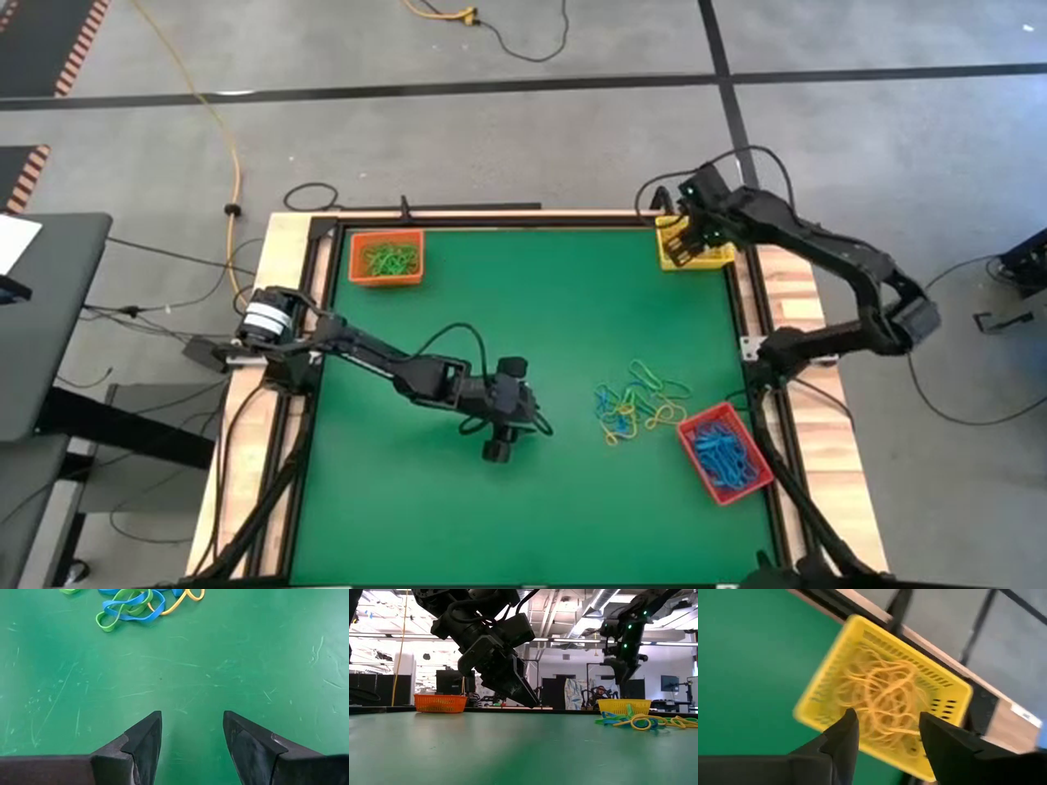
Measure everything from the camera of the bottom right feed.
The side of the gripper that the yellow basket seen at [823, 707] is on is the left.
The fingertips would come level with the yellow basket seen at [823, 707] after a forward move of 8.3 centimetres.
